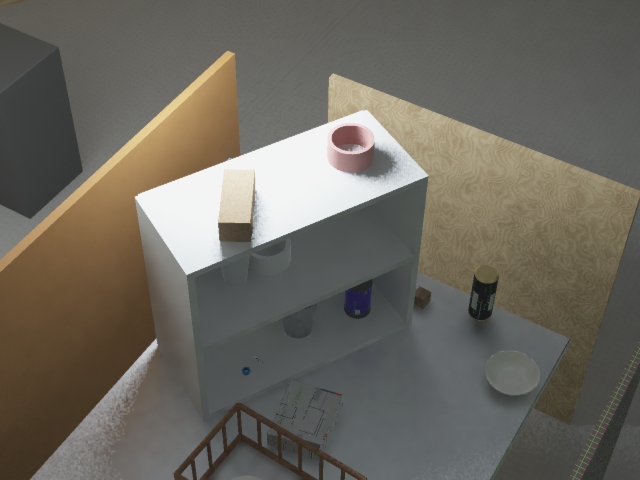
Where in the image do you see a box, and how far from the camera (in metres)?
[237, 205], 2.012 metres

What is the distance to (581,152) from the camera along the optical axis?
389.0 centimetres

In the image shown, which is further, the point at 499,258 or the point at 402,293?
the point at 499,258

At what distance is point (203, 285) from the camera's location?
223.6cm

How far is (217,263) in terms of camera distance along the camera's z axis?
1.986 m

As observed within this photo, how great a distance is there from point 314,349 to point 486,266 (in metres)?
0.413

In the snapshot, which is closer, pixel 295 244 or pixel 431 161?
pixel 295 244

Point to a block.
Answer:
(422, 297)

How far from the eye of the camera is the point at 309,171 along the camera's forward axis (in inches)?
84.55

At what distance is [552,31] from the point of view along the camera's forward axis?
4373mm

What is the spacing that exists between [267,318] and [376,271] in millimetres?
251

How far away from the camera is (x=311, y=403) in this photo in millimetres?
2276

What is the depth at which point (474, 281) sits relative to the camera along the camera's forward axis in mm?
2414

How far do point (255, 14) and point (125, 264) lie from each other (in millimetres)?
2247

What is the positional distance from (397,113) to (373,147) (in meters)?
0.574

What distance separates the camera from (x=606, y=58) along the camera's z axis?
167.67 inches

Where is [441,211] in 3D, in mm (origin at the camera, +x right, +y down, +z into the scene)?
(309, -72, 2833)

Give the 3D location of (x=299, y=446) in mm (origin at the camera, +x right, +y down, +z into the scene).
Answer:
(-39, 394, 2130)

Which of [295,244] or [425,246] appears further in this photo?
[425,246]
